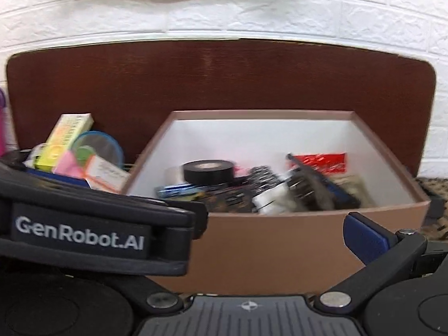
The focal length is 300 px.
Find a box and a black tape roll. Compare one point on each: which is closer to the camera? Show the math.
Box: at (244, 253), depth ~ 25.3 cm
Black tape roll: at (202, 173), depth ~ 38.5 cm
Compare the depths: 25.3 < 38.5
Closer: box
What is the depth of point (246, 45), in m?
0.446
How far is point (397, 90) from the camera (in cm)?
46.4
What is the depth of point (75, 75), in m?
0.461
